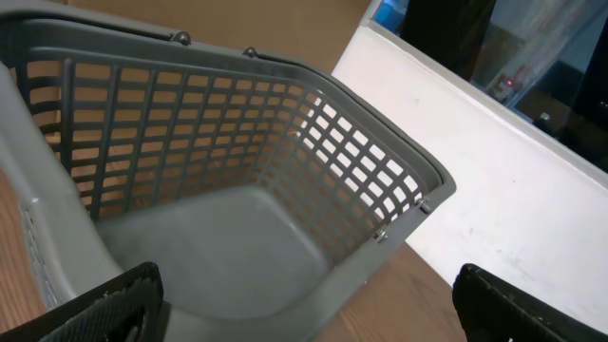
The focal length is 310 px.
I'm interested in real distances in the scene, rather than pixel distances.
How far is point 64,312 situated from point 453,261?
30.85 inches

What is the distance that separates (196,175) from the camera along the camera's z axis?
46.5 centimetres

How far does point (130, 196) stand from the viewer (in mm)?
394

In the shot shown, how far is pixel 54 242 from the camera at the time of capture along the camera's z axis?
0.117 meters

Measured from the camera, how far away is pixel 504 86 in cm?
68.3

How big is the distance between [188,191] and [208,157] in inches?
2.75

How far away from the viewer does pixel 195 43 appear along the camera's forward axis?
0.331m

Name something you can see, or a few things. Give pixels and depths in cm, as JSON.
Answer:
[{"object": "grey basket", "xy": [399, 161], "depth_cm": 44.6}]

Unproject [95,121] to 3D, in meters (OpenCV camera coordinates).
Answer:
(-0.207, -0.050, 0.300)

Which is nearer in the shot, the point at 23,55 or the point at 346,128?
the point at 23,55

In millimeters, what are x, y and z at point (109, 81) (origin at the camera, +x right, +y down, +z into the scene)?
(-183, -84, 285)

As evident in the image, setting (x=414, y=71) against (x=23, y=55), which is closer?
(x=23, y=55)

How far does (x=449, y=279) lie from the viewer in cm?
72.2

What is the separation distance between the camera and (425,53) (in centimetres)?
77.6

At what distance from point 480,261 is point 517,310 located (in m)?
0.720

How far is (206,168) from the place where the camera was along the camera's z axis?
47.1 centimetres

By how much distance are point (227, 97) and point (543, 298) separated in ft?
2.328

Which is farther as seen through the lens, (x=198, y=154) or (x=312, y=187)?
(x=312, y=187)
